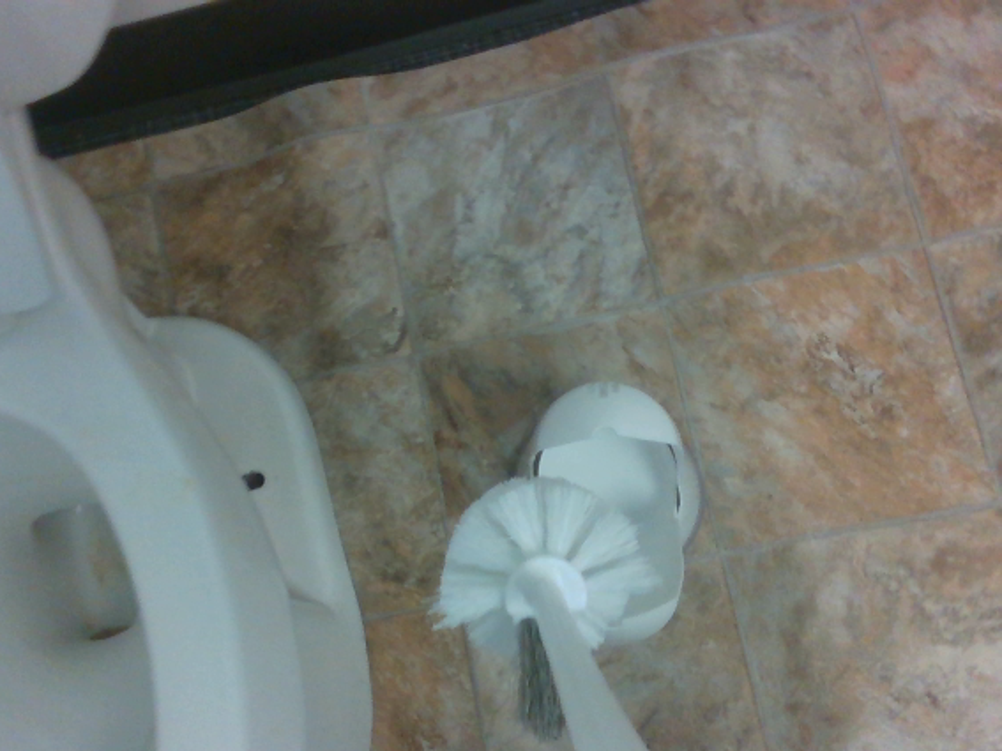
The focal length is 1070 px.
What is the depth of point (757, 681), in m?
0.758
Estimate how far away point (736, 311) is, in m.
0.809
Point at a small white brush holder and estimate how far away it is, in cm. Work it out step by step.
Location: (603, 437)
Edges: (569, 393), (676, 600)
Span in the image = √((676 - 569)² + (600 - 393)²) = 233 px
Physical span ≈ 13.8 cm
Depth = focal length × physical span / span in the image = 1070 × 13.8 / 233 = 63.4 cm
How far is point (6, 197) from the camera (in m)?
0.375
